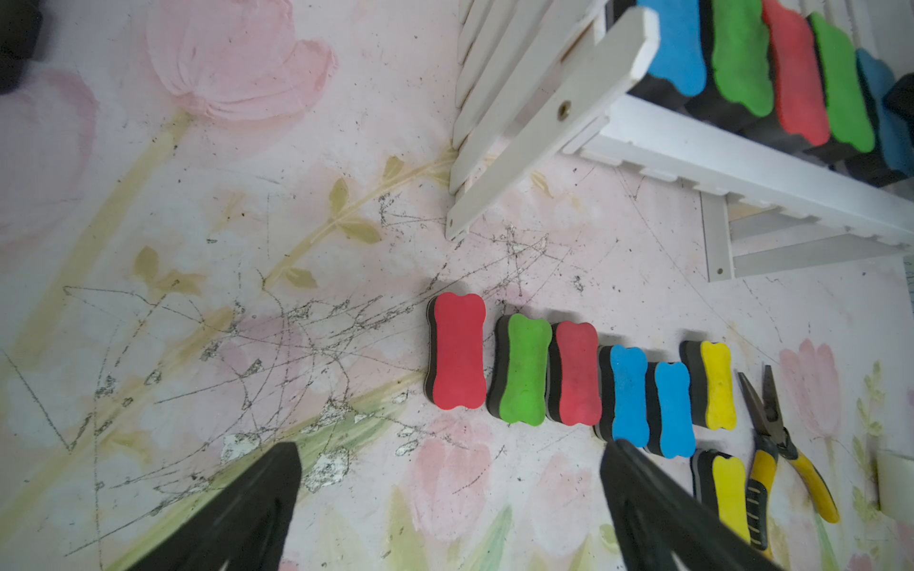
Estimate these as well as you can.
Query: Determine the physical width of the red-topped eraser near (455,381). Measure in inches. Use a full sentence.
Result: Measured across, the red-topped eraser near (455,381) comes to 1.4 in.
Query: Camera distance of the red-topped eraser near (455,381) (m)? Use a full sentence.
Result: Along the camera's viewing axis, the red-topped eraser near (455,381) is 0.210 m out.
